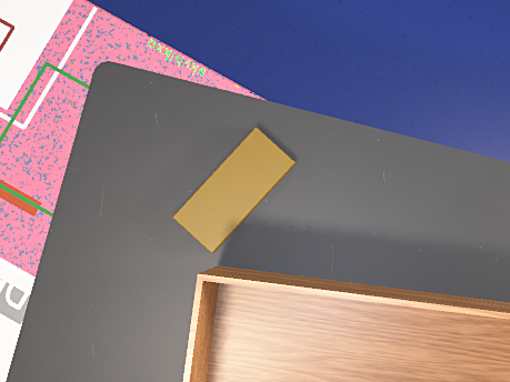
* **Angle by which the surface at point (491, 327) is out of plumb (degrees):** 90
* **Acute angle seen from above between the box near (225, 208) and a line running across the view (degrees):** 47
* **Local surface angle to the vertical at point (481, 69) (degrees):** 90
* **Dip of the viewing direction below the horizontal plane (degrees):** 85
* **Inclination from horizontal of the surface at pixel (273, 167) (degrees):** 0
